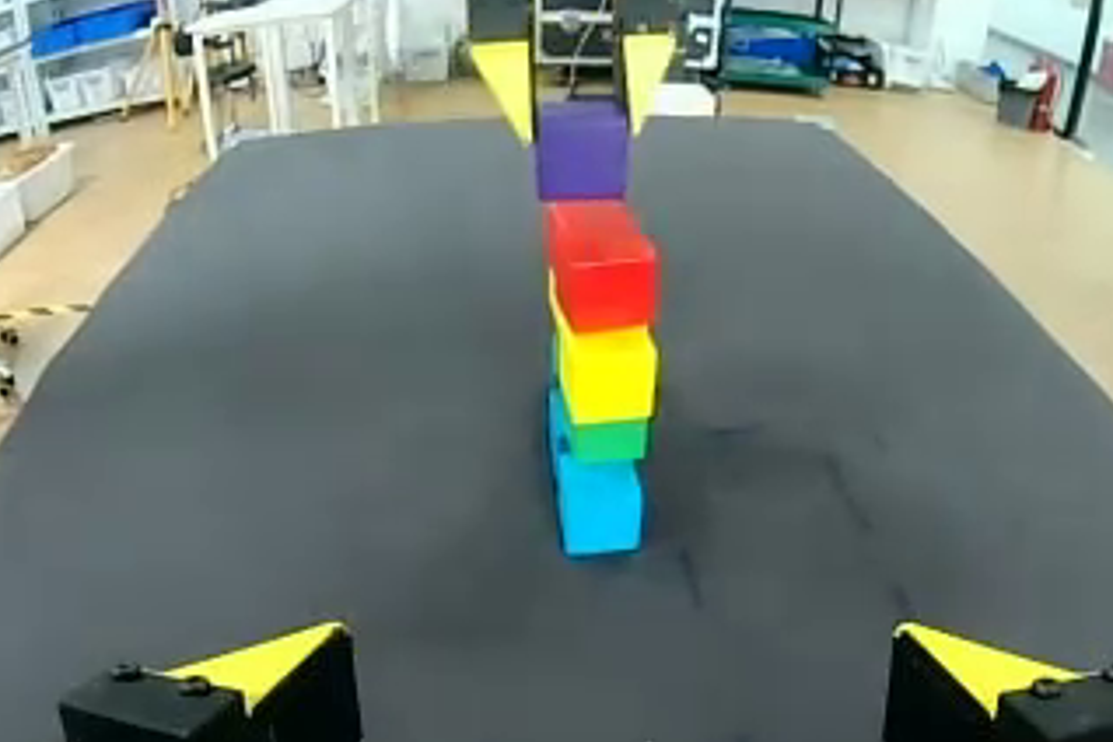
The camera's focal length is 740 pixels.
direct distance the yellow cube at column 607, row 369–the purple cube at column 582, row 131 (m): 0.084
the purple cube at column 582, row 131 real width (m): 0.031
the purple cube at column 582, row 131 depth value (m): 0.241
